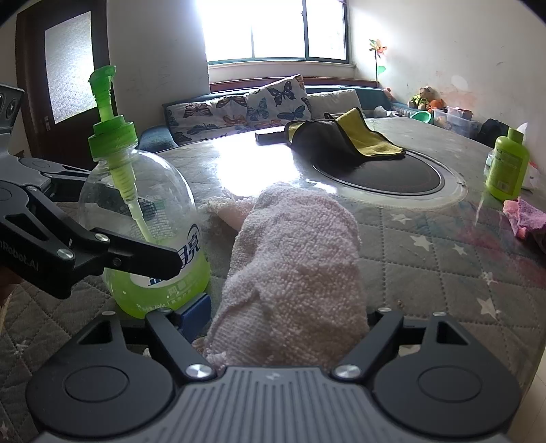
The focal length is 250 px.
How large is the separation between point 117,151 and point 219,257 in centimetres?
13.1

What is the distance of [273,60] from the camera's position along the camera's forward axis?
2361 mm

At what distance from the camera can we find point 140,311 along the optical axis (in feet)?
0.494

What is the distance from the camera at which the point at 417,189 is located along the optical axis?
325 millimetres

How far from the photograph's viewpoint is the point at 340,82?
2.480 meters

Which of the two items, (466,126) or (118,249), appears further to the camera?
(466,126)

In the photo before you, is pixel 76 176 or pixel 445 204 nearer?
pixel 76 176

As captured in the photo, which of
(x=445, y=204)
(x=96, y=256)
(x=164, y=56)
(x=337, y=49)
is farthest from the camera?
(x=337, y=49)

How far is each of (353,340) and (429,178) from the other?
0.390m

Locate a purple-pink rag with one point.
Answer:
[521, 214]

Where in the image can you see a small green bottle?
(506, 163)

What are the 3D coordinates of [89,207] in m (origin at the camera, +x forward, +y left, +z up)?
(0.117, 0.105, 0.017)

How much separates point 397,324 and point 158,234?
0.126 m

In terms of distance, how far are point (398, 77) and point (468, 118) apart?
1.040 meters

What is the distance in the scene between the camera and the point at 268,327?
0.081 meters

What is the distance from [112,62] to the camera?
129.8 centimetres

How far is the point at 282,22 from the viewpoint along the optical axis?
2224 millimetres

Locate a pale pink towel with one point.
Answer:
(293, 255)

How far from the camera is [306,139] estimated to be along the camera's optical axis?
1.458 ft

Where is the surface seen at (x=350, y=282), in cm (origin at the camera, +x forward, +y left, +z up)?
(9.4, -3.0, -1.8)
